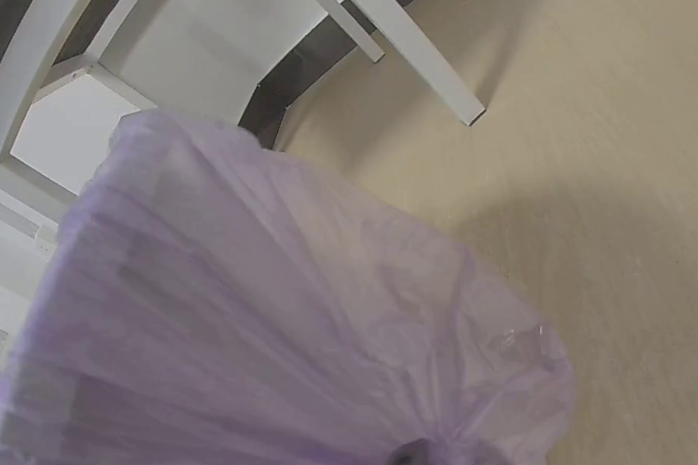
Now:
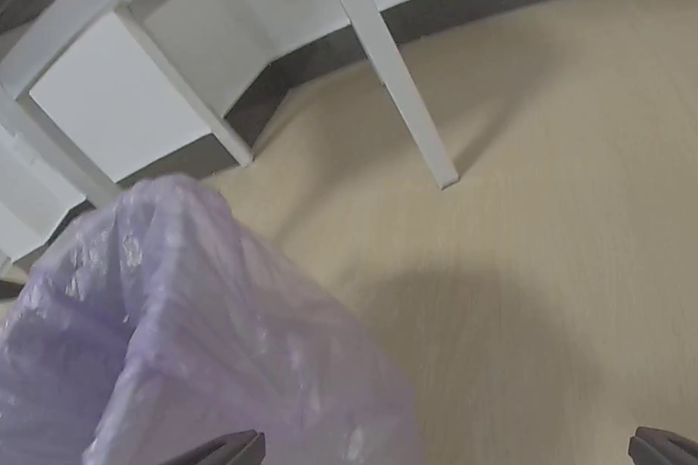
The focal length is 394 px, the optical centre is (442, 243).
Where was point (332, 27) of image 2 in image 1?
[309, 27]
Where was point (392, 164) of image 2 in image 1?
[410, 124]
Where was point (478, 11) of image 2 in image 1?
out of view
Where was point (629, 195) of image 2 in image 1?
[677, 57]
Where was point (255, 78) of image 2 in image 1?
[249, 102]
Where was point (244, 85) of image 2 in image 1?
[241, 110]
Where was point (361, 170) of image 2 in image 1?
[379, 143]
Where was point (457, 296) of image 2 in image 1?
[526, 222]
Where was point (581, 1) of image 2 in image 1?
out of view
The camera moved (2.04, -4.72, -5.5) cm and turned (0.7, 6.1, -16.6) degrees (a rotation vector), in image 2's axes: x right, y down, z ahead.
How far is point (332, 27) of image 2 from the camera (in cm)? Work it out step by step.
In image 1: (309, 27)
Lens distortion: too large to triangulate
Depth by eye ≈ 80.1 cm
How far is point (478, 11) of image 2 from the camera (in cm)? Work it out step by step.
In image 1: out of view, so can't triangulate
Depth by eye ≈ 75.0 cm
